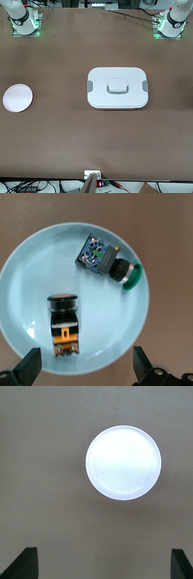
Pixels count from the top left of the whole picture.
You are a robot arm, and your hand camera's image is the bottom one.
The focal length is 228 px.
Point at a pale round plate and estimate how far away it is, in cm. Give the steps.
Pixel: (123, 463)
Edges: (96, 436), (150, 489)
Apparent size = sqrt((150 - 96)**2 + (489 - 436)**2) = 76 px
True size ~ 18.7 cm
Depth = focal length * true size / apparent size = 228 * 18.7 / 76 = 56.1 cm
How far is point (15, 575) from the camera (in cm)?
11.7
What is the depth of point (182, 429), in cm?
55.4
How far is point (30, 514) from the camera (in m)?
0.612
